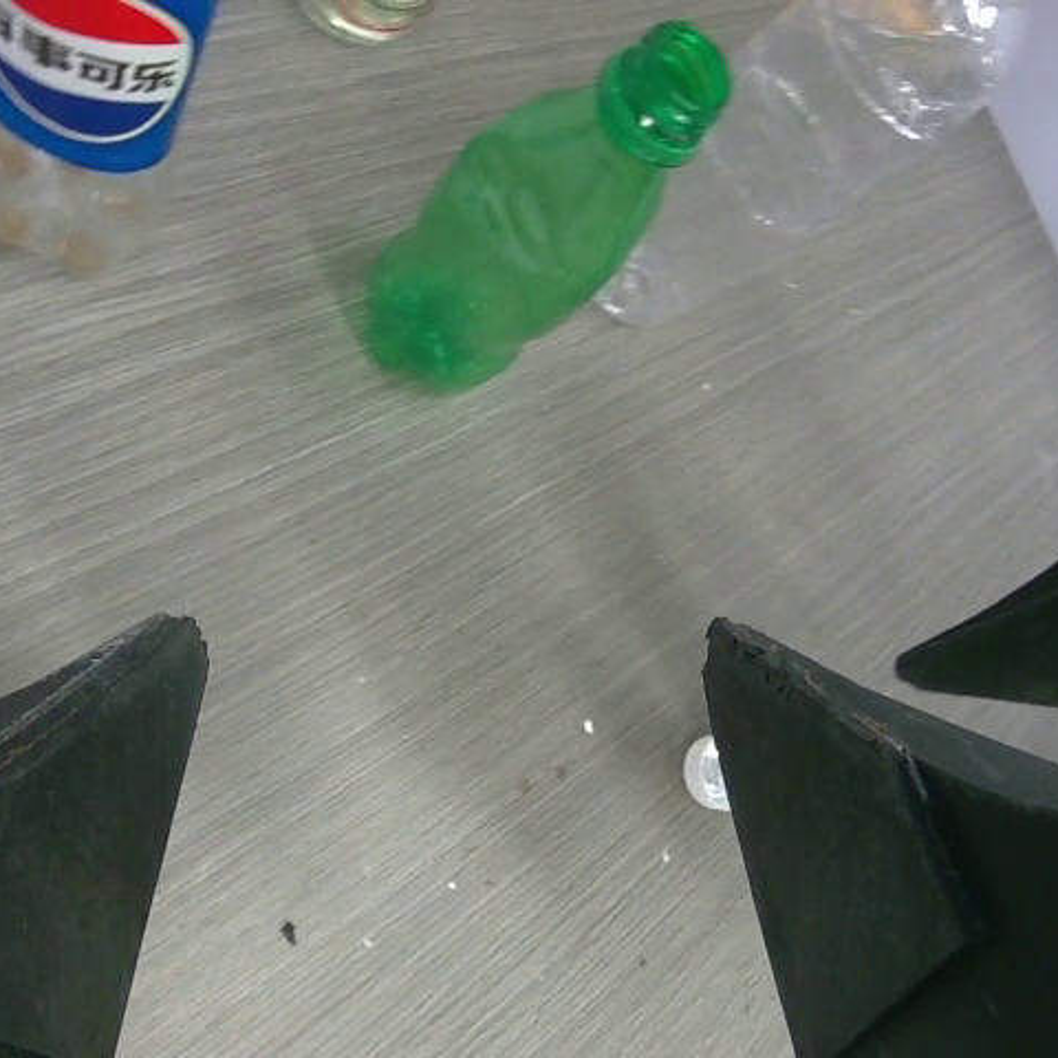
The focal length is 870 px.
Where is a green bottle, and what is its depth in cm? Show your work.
Position in the image: (549, 197)
Edge pixels: (471, 143), (623, 263)
Size in pixels = √((623 - 471)² + (263 - 143)²) = 194 px
Actual size ≈ 5.5 cm
Distance = focal length × actual size / size in pixels = 870 × 5.5 / 194 = 24.7 cm
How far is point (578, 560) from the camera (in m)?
0.35
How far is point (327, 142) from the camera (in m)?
0.34
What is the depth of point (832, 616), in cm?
41.6
